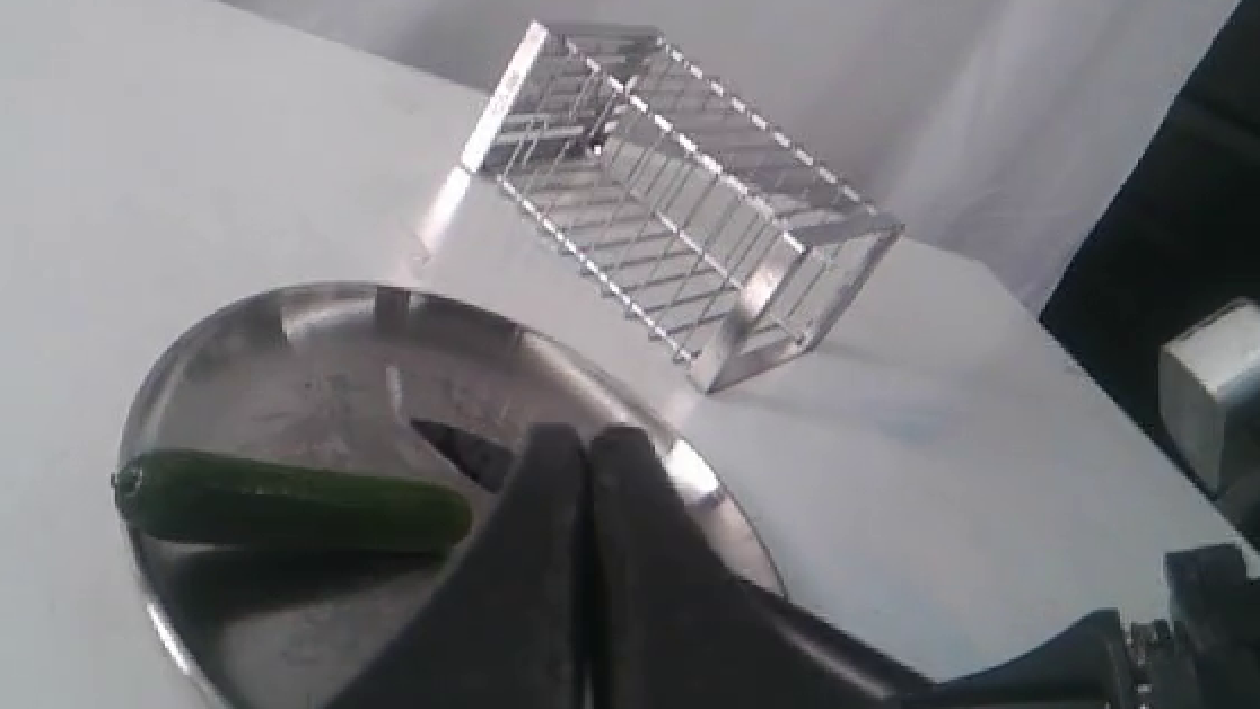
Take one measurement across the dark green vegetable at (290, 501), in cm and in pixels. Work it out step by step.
True size ≈ 2.4 cm
Opposite edges: (286, 547), (294, 468)
Size in the image = √((294 − 286)² + (547 − 468)²) = 79 px
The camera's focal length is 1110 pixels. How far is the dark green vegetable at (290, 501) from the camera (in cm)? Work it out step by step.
Depth = focal length × true size ÷ size in the image = 1110 × 2.4 ÷ 79 = 33.7 cm
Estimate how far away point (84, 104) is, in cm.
51.6
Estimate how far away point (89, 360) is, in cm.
37.7
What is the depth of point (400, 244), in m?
0.55
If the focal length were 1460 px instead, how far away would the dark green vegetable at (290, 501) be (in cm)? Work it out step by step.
Depth = focal length × true size ÷ size in the image = 1460 × 2.4 ÷ 79 = 44.4 cm
